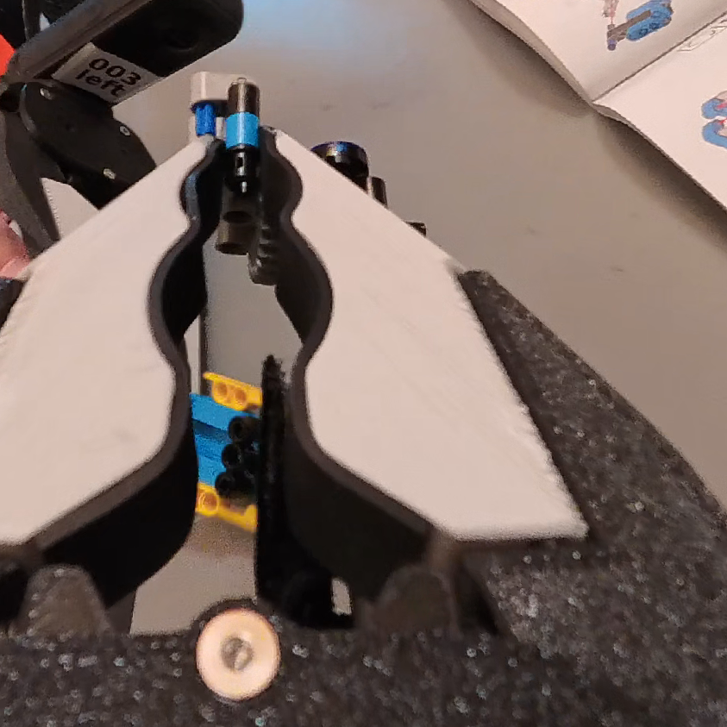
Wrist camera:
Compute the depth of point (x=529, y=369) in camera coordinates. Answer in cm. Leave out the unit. 8.7
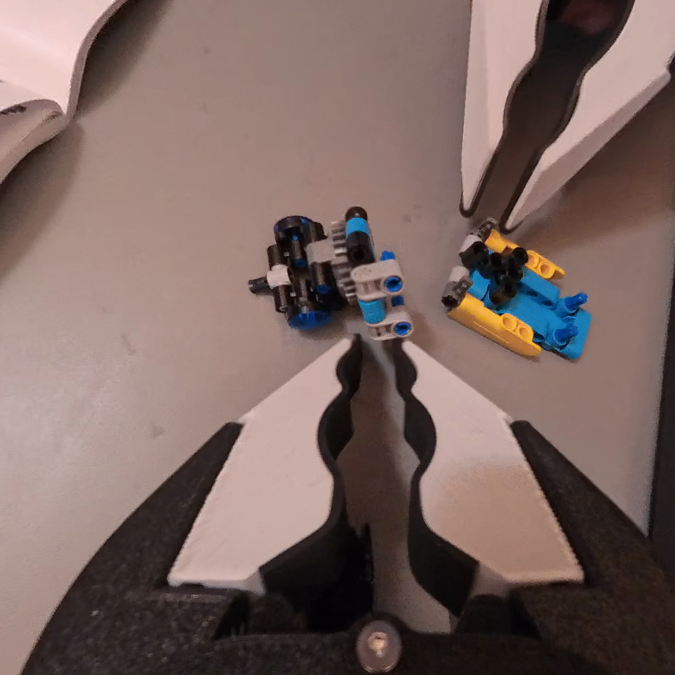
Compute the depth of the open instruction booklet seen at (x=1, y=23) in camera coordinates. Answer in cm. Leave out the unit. 17.1
